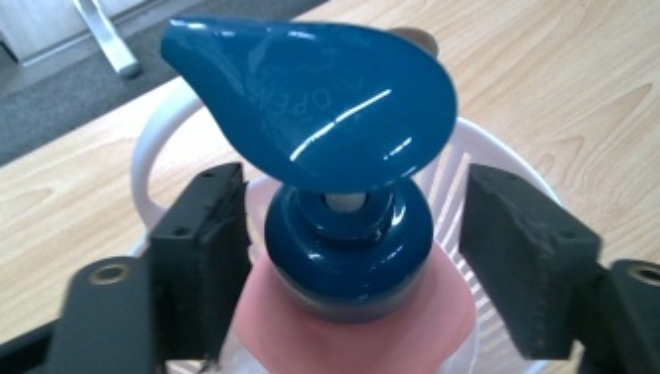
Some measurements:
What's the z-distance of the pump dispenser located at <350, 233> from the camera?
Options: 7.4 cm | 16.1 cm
7.4 cm
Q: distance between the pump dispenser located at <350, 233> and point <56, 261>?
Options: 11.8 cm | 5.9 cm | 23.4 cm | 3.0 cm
23.4 cm
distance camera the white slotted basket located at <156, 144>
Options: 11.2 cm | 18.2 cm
11.2 cm
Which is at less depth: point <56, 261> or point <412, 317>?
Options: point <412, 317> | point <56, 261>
point <412, 317>
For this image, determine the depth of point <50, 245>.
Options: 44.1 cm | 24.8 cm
24.8 cm
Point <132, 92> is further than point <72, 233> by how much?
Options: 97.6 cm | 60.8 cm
97.6 cm
